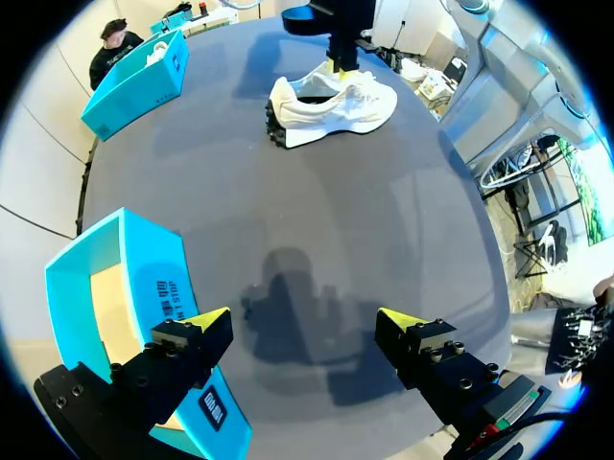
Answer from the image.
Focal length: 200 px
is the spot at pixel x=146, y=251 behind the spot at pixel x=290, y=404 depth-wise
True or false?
False.
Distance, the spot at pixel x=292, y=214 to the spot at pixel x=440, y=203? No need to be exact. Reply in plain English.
Around 12 inches, point to point.
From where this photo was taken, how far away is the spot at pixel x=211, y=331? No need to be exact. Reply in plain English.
Approximately 3 inches.
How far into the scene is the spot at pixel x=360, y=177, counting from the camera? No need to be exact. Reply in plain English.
Somewhere near 13 inches.
